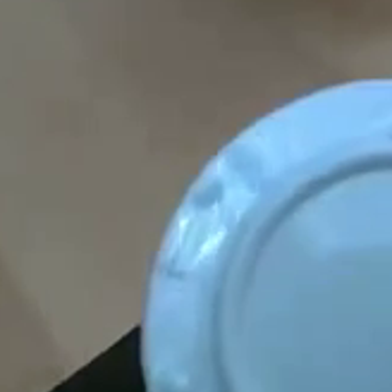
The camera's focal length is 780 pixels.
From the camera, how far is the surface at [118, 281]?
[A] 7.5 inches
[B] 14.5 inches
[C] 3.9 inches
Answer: A
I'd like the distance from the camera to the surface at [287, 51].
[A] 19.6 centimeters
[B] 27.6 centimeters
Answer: A
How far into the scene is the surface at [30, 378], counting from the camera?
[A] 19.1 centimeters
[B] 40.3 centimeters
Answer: A
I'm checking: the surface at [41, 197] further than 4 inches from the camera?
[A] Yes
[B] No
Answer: A
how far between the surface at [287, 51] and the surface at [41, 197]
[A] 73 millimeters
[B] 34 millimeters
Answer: A
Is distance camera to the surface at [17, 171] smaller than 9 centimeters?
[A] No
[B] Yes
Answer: A
